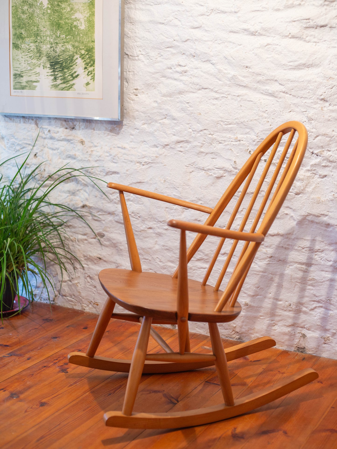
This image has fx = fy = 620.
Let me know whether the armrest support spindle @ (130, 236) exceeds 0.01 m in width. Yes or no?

yes

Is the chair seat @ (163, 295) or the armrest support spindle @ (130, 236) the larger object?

the chair seat

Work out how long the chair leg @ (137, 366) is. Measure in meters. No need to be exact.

0.3 m

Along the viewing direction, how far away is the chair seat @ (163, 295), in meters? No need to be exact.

1.8 m

